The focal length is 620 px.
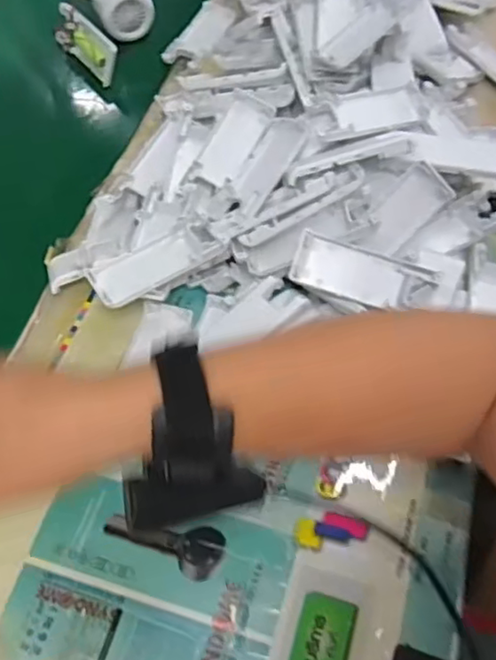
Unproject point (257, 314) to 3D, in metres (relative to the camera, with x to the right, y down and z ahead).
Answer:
(0.007, -0.012, 0.467)

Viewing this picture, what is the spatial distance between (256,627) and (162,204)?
12.85 inches

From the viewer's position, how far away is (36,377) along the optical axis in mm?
274

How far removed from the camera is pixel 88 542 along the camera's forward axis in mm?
391

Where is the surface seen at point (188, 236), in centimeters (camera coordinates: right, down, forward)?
(-4.5, -7.1, 47.9)

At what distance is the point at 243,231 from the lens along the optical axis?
480 millimetres

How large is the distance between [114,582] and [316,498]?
5.56 inches

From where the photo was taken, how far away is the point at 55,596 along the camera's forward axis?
377 mm

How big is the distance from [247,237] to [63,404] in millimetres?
245

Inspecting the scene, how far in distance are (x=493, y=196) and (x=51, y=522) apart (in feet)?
1.484

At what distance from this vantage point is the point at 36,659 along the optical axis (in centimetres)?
35.8

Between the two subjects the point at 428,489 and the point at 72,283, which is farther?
the point at 72,283

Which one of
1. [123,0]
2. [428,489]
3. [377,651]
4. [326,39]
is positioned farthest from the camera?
[123,0]

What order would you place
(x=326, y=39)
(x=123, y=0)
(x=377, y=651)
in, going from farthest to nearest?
(x=123, y=0) > (x=326, y=39) > (x=377, y=651)

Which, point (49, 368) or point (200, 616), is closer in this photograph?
point (49, 368)

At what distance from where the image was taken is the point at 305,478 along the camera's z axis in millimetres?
418

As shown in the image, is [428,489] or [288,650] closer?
[288,650]

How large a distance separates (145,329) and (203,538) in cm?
16.9

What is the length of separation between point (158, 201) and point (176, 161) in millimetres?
47

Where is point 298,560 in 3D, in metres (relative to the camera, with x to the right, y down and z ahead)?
(0.032, 0.148, 0.389)

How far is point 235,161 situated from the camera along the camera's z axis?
1.733ft

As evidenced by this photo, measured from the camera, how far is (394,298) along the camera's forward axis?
18.00 inches

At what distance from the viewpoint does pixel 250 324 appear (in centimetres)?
46.5
